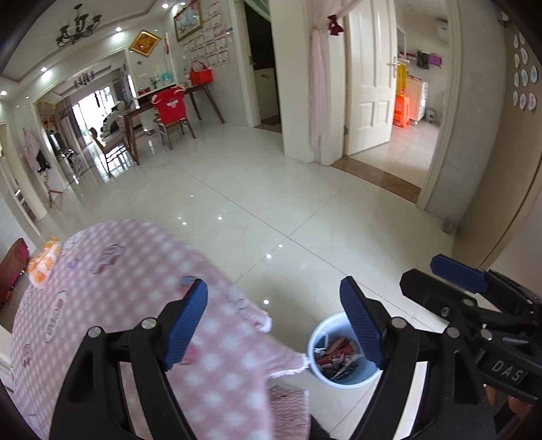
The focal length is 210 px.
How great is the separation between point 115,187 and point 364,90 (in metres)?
2.787

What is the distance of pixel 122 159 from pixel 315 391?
360.3 cm

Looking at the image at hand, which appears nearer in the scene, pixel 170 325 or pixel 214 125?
pixel 170 325

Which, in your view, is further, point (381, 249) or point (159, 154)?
point (159, 154)

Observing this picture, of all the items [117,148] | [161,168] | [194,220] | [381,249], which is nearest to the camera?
[381,249]

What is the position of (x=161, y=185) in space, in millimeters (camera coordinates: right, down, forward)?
(-1055, -388, 1752)

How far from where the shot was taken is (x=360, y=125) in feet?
5.254

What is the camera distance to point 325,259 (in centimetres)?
102.9

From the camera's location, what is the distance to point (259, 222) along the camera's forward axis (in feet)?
4.126

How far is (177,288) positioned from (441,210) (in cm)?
154.5

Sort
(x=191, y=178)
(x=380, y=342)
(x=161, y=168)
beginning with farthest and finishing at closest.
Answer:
(x=161, y=168) > (x=191, y=178) > (x=380, y=342)

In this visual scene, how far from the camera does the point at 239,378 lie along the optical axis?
140 mm

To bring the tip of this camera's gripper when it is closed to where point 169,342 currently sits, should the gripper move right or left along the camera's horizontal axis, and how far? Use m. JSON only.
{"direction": "left", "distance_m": 0.040}

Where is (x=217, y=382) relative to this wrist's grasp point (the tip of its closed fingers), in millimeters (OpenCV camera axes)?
(-46, 96, 5)

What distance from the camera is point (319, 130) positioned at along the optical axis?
144.3 cm

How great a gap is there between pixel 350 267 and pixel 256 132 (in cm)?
205.2

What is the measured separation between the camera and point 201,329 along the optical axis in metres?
0.169

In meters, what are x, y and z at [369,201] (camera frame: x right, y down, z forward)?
(0.655, -0.168, 1.303)

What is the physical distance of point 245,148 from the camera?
80.93 inches

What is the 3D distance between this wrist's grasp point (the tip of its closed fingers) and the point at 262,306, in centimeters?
82.5

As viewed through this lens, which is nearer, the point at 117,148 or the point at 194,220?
the point at 194,220

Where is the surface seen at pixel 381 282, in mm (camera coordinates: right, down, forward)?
(530, 273, 892)

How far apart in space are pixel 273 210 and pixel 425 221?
1033mm

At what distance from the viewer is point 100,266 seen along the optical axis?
0.730 ft

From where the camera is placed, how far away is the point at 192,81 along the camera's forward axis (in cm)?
233.4

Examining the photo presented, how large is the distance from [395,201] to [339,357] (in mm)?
1103

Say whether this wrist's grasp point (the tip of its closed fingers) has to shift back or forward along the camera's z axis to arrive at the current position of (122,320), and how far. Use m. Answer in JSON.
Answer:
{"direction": "forward", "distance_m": 0.038}
